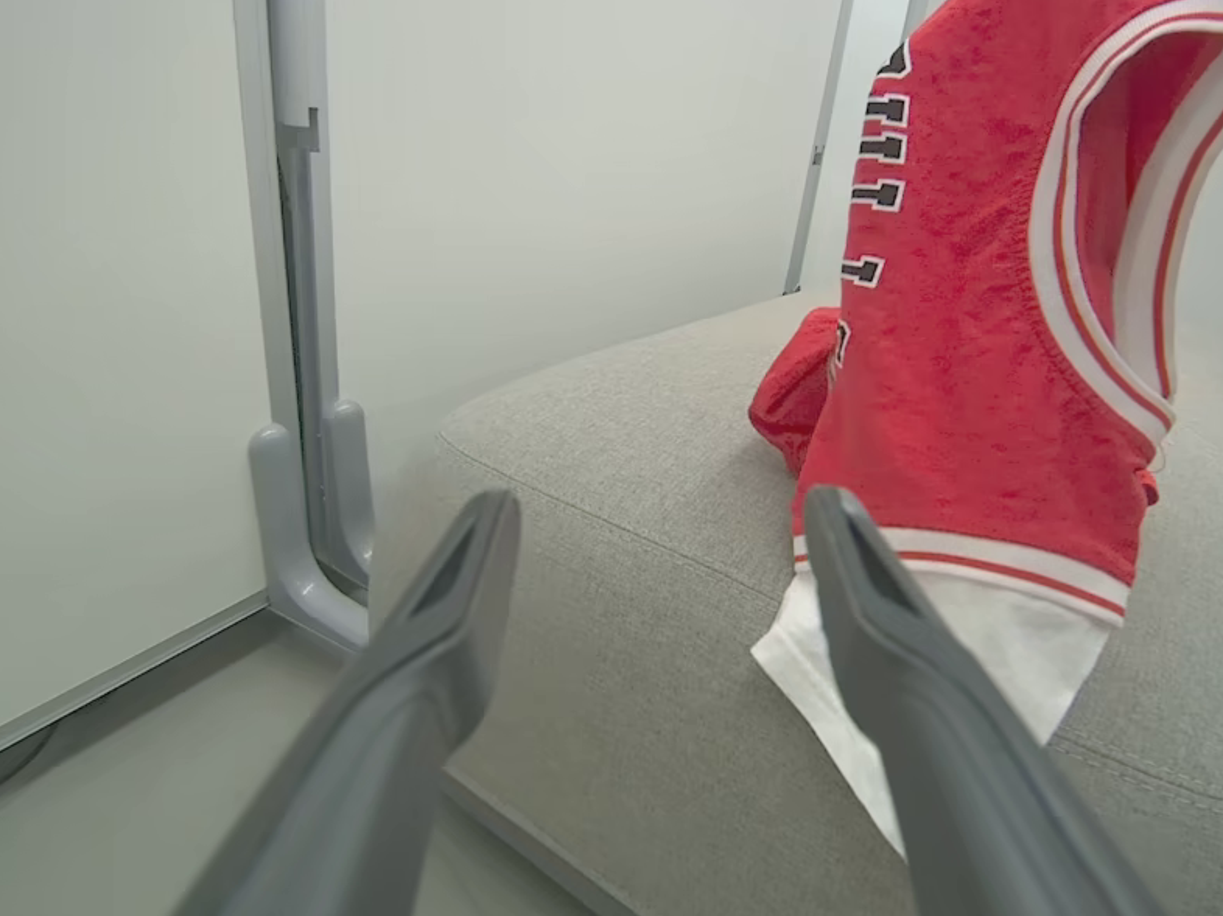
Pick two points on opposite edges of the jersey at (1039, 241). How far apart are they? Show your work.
True size ≈ 12.6 cm
Opposite edges: (851, 206), (1177, 268)
Apparent size = √((1177 - 851)² + (268 - 206)²) = 332 px
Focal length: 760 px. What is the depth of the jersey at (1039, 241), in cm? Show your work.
Distance from the camera = focal length · true size / apparent size = 760 · 12.6 / 332 = 28.8 cm
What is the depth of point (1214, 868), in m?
0.273
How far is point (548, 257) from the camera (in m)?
0.908
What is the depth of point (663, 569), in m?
0.384
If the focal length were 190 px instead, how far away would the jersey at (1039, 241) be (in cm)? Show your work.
Distance from the camera = focal length · true size / apparent size = 190 · 12.6 / 332 = 7.2 cm
